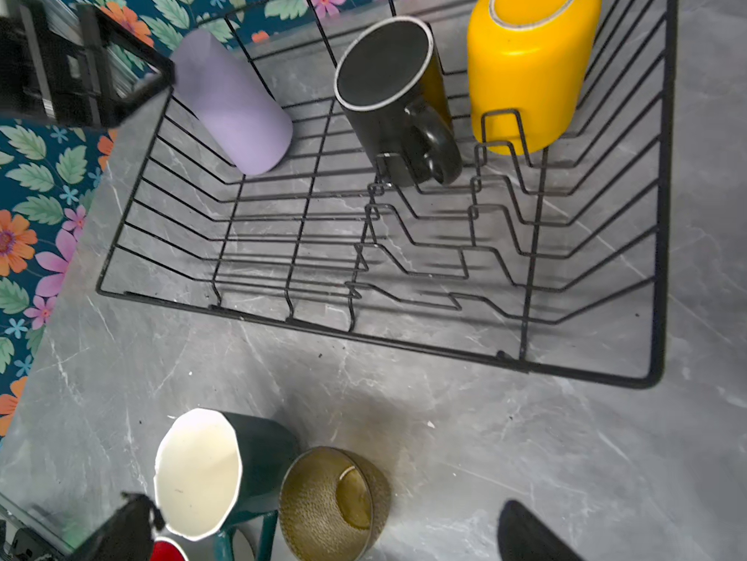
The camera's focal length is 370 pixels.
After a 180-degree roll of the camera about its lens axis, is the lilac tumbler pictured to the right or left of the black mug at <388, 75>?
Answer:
right
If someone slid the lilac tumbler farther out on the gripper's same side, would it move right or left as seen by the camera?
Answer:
left
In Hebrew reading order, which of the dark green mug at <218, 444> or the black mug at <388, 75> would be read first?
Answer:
the black mug
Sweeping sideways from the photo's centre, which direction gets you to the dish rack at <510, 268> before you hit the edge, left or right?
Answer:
right
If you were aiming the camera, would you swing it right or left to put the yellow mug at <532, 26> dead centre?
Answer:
right
